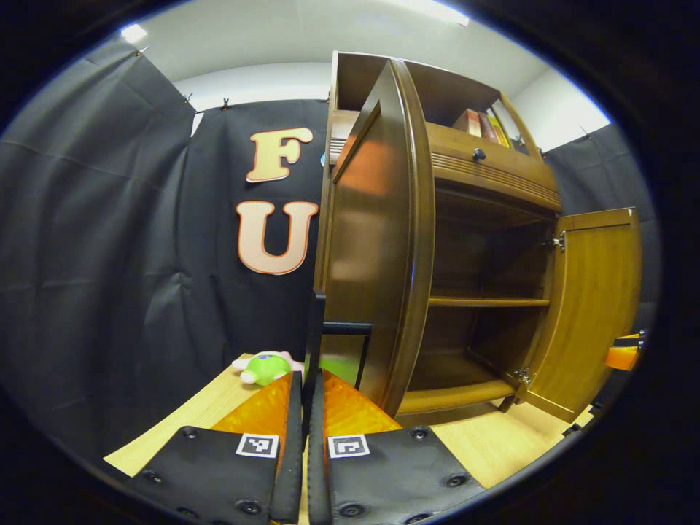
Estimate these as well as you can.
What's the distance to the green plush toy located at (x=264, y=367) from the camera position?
around 56.8 cm

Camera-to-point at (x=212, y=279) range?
around 92.9 cm

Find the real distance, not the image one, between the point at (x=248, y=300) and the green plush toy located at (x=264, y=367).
around 46.1 cm

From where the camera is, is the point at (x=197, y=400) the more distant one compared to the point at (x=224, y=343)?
no

